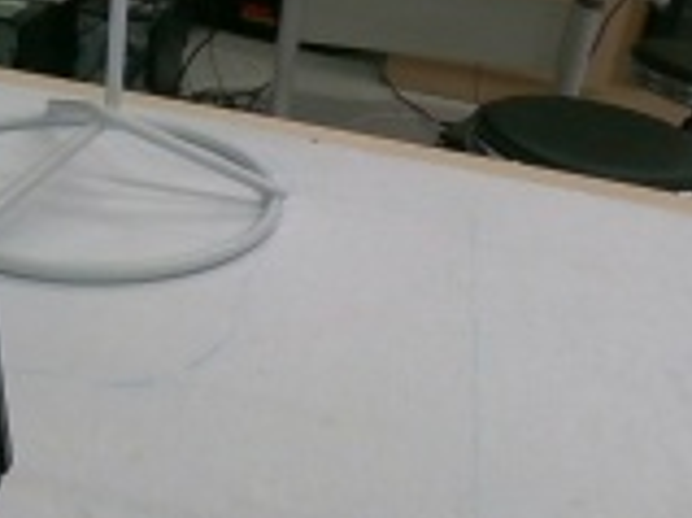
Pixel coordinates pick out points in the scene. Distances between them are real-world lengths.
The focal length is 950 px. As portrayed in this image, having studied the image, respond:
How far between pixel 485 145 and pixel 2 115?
0.853 metres

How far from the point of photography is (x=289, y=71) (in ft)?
6.110

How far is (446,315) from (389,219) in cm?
6.8

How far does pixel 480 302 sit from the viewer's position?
1.022ft

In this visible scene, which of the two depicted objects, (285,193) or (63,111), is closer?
(285,193)

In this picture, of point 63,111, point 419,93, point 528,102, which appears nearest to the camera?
point 63,111

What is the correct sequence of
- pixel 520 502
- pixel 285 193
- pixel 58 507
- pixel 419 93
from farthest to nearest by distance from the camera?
pixel 419 93 > pixel 285 193 > pixel 520 502 > pixel 58 507

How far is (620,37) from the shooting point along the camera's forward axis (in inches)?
90.71

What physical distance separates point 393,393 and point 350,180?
0.146 m

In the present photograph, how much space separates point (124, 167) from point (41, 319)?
4.48 inches

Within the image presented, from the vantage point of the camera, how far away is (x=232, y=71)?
237.9 cm

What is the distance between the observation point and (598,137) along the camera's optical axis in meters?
1.198

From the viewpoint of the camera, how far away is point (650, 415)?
269 millimetres

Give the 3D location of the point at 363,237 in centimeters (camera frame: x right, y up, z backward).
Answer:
(0.6, 0.8, -34.1)

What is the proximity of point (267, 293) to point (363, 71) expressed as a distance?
2516 mm

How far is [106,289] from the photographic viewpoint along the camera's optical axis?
11.09 inches

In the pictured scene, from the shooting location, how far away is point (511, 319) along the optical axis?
305 mm

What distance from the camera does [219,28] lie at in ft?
8.684

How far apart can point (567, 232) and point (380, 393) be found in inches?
5.73

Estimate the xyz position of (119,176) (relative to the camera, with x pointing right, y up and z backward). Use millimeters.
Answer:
(-86, 31, -354)

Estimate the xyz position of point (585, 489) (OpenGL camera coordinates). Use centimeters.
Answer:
(5.9, -5.7, -23.5)

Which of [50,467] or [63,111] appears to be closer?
[50,467]

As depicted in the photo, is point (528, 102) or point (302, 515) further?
point (528, 102)
